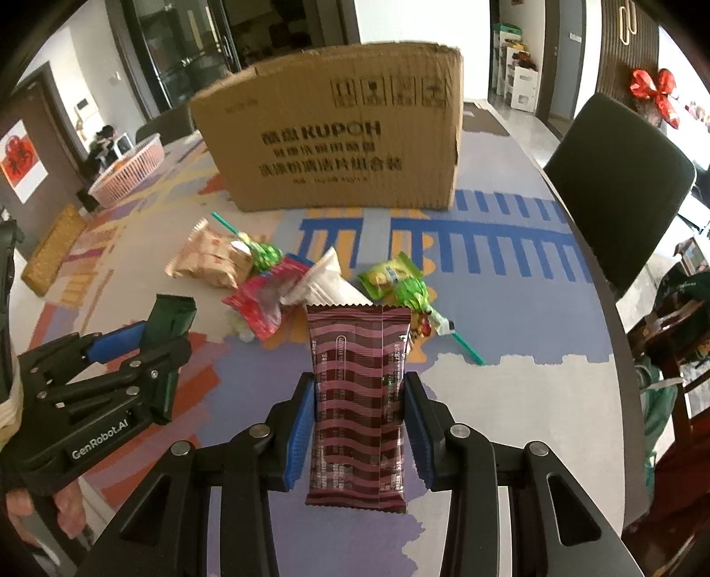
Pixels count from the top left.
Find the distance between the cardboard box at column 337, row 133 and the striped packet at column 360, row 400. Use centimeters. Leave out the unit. 19.1
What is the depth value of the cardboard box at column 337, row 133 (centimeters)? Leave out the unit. 18.5
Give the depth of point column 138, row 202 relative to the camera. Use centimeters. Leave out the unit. 39.7
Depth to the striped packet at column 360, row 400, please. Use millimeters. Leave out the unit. 111
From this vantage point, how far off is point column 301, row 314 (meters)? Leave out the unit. 0.201
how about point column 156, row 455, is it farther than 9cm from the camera yes
